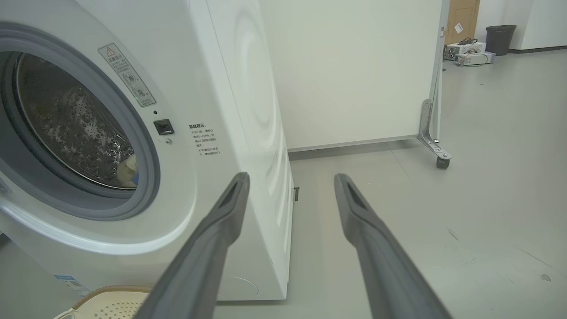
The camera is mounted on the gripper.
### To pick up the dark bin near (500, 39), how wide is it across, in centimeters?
about 25.5 cm

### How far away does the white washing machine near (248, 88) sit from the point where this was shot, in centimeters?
about 38.4 cm

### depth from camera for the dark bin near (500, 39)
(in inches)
about 87.4 in

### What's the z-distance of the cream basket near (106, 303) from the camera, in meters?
about 0.472 m

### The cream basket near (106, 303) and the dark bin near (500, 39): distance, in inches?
about 145.8 in

